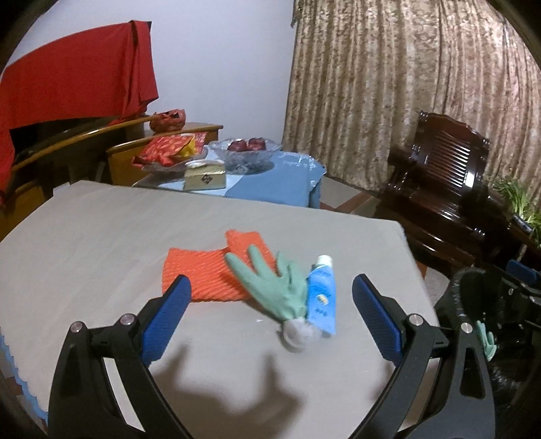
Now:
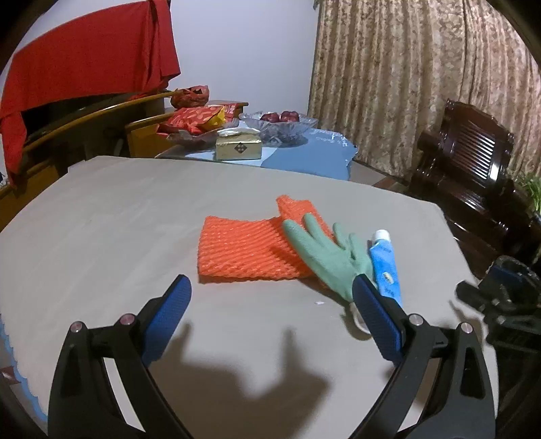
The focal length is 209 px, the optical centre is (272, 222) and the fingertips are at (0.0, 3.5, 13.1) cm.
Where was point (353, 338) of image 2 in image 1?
[289, 352]
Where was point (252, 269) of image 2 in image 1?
[203, 292]
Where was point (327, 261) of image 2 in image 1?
[261, 286]
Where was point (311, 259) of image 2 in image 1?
[248, 285]
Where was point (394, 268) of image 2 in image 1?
[332, 290]
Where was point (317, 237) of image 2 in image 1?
[256, 266]
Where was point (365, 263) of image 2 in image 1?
[300, 287]
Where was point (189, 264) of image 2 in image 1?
[156, 288]
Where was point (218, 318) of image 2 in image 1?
[178, 331]
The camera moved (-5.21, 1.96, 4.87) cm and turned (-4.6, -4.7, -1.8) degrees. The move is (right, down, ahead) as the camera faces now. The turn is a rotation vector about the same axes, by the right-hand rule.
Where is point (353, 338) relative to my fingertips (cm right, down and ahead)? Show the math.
Match in image 1: (289, 352)
Lens distortion: too large to triangulate
Depth by eye ≈ 17.7 cm
Right of the camera ≈ 8.3 cm
Down from the camera ≈ 11.8 cm
Offset = (right, down, depth) − fingertips = (8.3, 11.8, 17.7) − (0.0, 3.5, 13.1) = (8.3, 8.3, 4.6) cm
If I closed now, would that point be between the fingertips? no
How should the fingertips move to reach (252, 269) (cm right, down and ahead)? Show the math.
Match in image 1: (203, 292)
Lens distortion: too large to triangulate
Depth by eye ≈ 22.5 cm
Right of the camera ≈ -2.3 cm
Down from the camera ≈ 5.2 cm
Offset = (right, down, depth) − fingertips = (-2.3, 5.2, 22.5) − (0.0, 3.5, 13.1) = (-2.3, 1.7, 9.4) cm
If I closed now, would that point be between the fingertips? no
